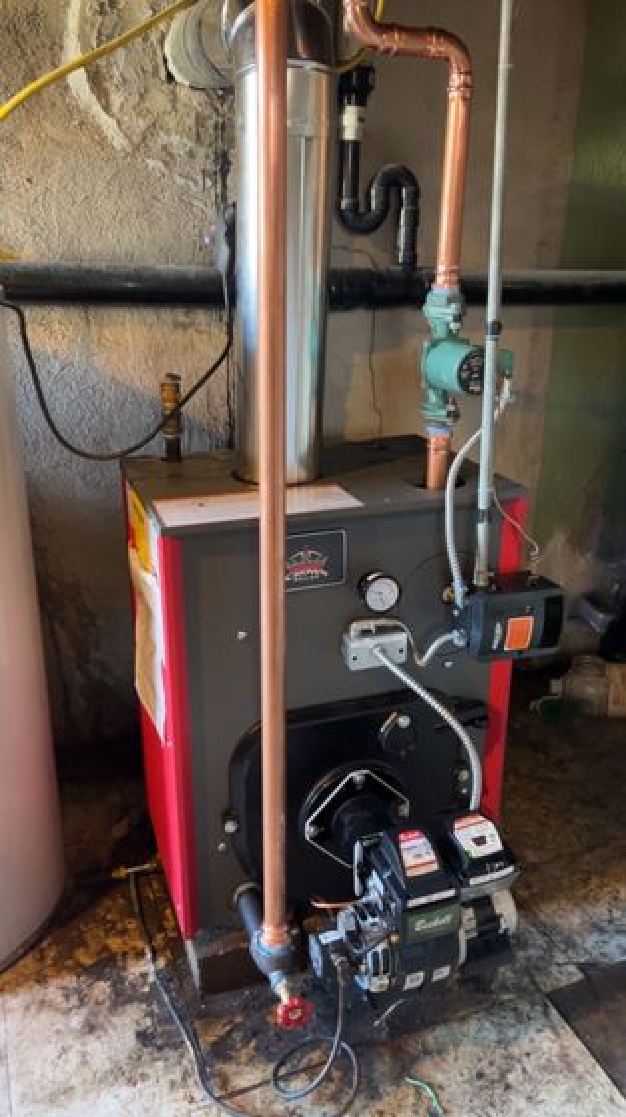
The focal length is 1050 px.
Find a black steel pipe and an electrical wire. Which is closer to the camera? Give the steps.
Black steel pipe: at (379, 182), depth ≈ 173.7 cm
Electrical wire: at (451, 499), depth ≈ 139.8 cm
Depths: 139.8 < 173.7
Closer: electrical wire
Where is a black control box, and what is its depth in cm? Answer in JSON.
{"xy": [513, 619], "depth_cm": 139.5}
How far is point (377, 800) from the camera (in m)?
1.451
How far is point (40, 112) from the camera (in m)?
1.582
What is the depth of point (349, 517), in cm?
136.7
